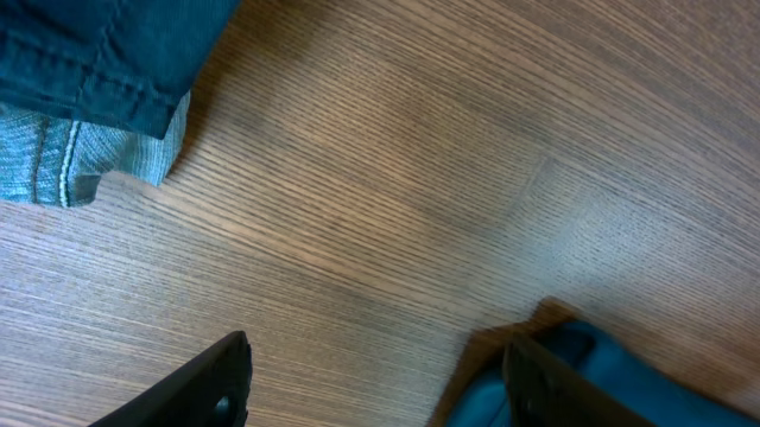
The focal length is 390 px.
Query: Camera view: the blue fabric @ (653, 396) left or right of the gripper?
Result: right
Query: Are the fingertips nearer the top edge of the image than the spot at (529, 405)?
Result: yes
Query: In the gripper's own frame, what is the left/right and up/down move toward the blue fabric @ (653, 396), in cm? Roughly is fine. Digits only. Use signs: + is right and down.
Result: [17, 13]
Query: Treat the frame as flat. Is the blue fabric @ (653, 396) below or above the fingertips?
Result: below
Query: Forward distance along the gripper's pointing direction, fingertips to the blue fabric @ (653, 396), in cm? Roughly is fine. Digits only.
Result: 9
